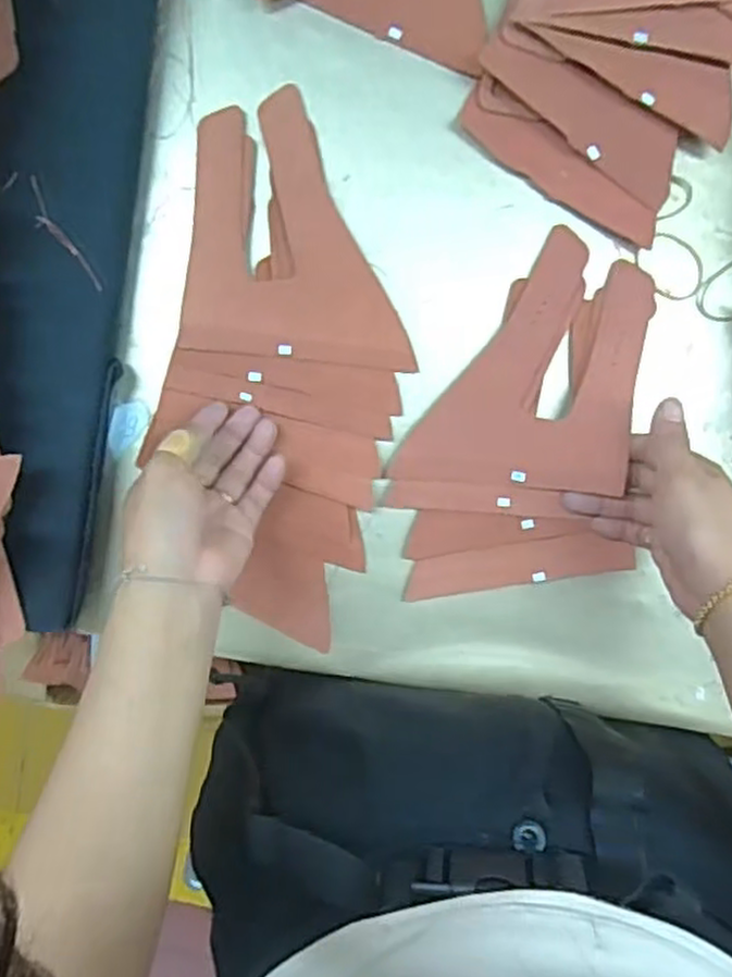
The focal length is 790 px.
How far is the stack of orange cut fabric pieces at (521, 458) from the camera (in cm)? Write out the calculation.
Edges: (559, 225), (531, 584)
Real size ≈ 23.2 cm
Size in the image = √((559 − 531)² + (584 − 225)²) = 360 px
Distance = focal length × real size / size in the image = 790 × 23.2 / 360 = 50.9 cm
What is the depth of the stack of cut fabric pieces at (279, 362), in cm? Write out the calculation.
Edges: (312, 124), (233, 603)
Real size ≈ 31.6 cm
Size in the image = √((312 − 233)² + (603 − 124)²) = 485 px
Distance = focal length × real size / size in the image = 790 × 31.6 / 485 = 51.5 cm
